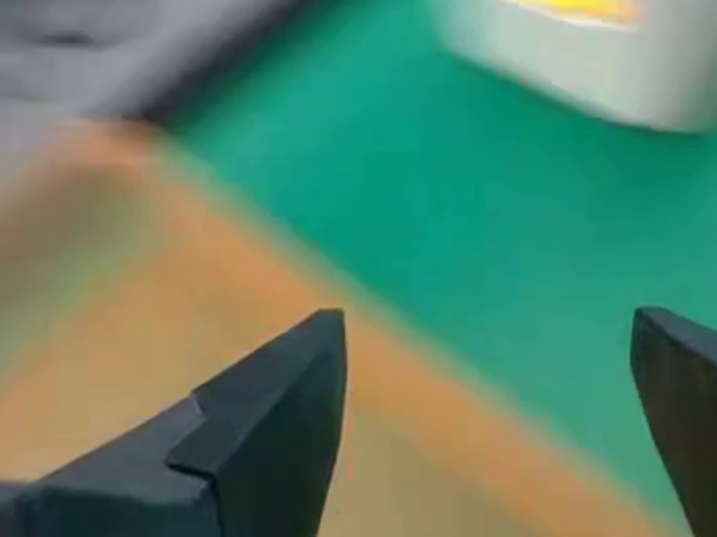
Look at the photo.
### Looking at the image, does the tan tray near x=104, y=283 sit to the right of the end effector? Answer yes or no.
No

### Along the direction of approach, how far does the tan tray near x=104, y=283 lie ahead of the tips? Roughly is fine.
6 inches

